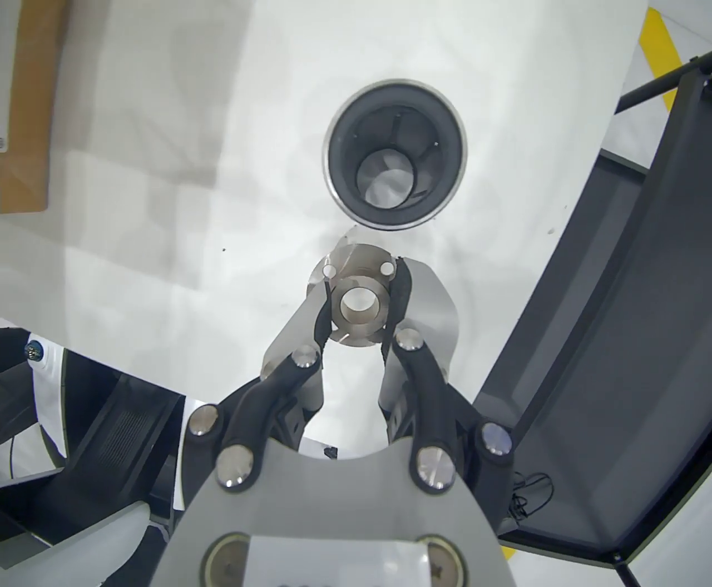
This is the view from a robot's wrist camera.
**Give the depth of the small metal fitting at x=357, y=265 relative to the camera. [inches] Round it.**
About 5 in from the camera.

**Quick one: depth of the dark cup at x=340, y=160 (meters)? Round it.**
About 0.10 m from the camera.

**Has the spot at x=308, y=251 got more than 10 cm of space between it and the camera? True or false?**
true

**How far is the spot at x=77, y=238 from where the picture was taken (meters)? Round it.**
0.20 m, roughly.

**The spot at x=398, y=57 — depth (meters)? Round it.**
The camera is 0.14 m from the spot at x=398, y=57.

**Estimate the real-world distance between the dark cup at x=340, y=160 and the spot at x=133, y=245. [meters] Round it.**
~0.18 m

